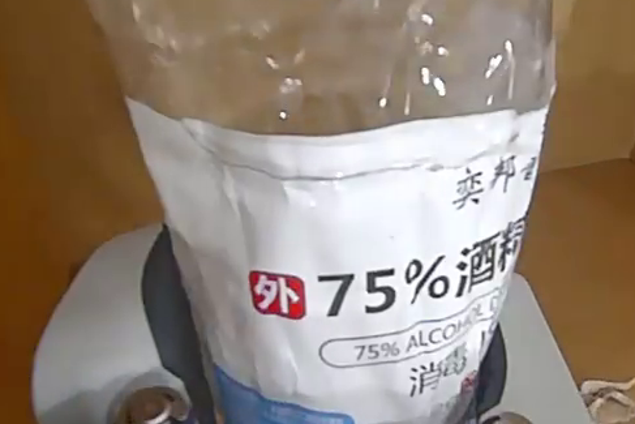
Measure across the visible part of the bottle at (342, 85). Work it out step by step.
True span ≈ 5.3 cm
Endpoints: (116, 66), (548, 103)
Apparent span = √((548 - 116)² + (103 - 66)²) = 434 px
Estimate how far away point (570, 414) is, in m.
0.099
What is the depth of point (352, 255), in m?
0.078
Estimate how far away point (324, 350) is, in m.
0.088
